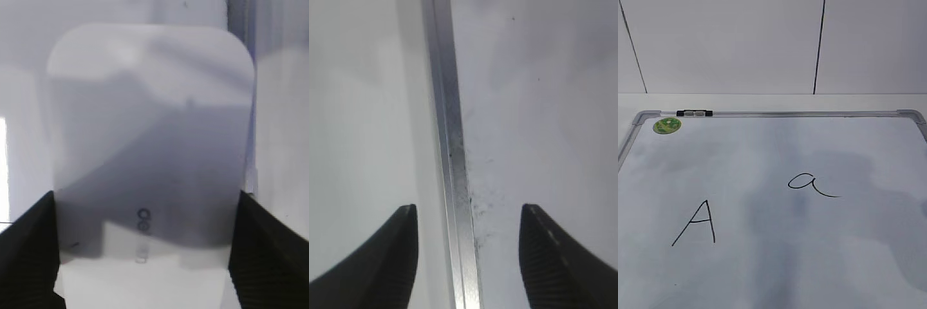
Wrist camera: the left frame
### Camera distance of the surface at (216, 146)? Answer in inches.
3.8in.

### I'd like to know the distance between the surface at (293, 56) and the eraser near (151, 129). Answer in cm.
15.6cm.

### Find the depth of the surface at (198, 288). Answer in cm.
11.8cm.

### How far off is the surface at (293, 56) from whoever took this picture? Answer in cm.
20.8cm.

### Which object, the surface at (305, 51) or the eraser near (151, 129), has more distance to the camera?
The surface at (305, 51).

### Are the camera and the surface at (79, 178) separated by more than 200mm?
Nope.

